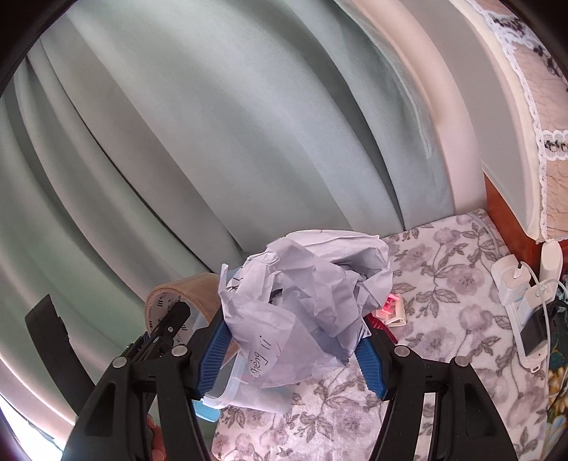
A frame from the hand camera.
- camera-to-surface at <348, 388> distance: 30.1 cm.
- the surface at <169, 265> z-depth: 47.3 cm.
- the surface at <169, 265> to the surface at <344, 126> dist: 47.4 cm.
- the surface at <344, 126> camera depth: 29.4 cm.
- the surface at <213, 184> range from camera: 40.7 cm.
